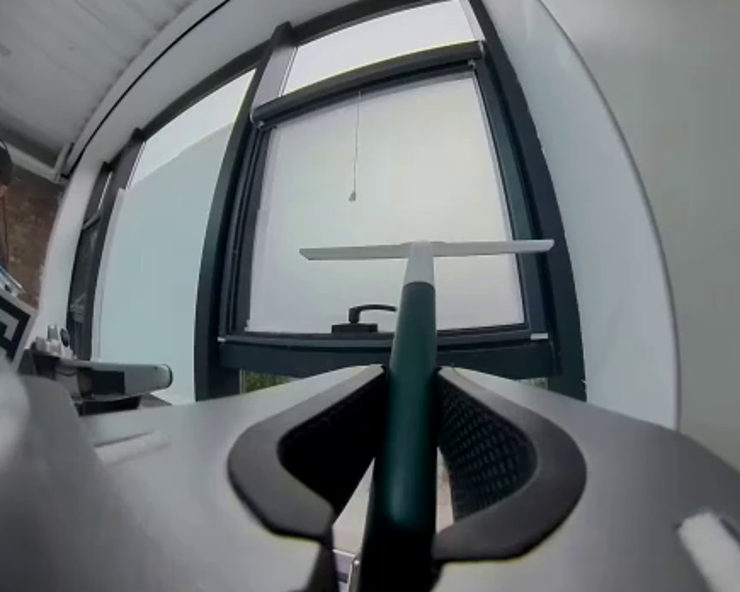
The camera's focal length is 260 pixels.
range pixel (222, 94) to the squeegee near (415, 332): 179.2 centimeters
